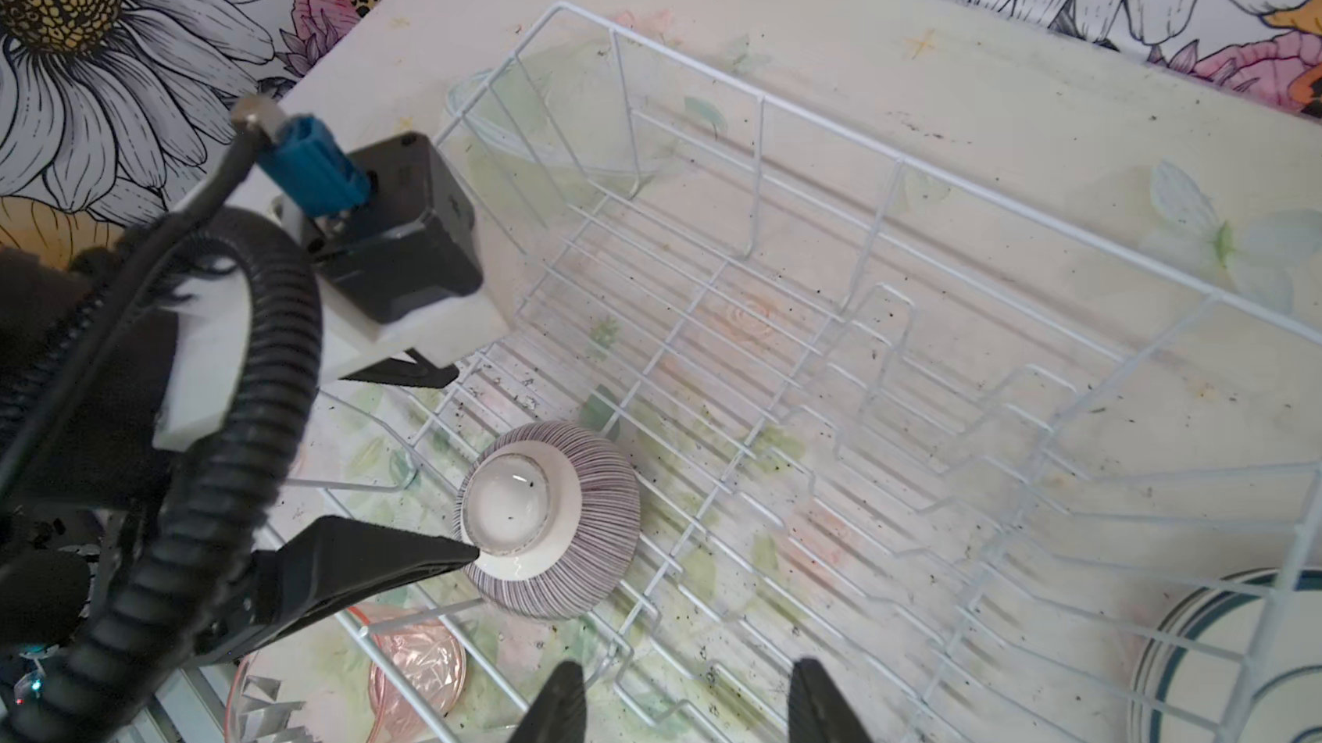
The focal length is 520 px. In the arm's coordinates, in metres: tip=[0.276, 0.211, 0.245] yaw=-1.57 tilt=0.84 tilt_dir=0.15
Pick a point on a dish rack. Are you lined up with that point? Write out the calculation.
Dish rack: at (968, 434)
Spot straight below the gripper: (744, 630)
Error right in the picture ≈ 0.143 m
Error up in the picture ≈ 0.104 m
Picture right, in the arm's axes = (cos(yaw), sin(yaw)) = (cos(-1.57), sin(-1.57)) = (0.001, -1.000)
Picture up, in the arm's axes = (-sin(yaw), cos(yaw)) = (1.000, 0.001)
Move = error right × picture right + error up × picture up = 0.143 × (0.001, -1.000) + 0.104 × (1.000, 0.001) = (0.104, -0.143) m
Goal = tip + move = (0.276, 0.211) + (0.104, -0.143) = (0.380, 0.068) m
Distance to move = √(0.104² + (-0.143)²) = 0.177 m
Lined up (within 0.02 m)? 0.177 ≥ 0.02, so no
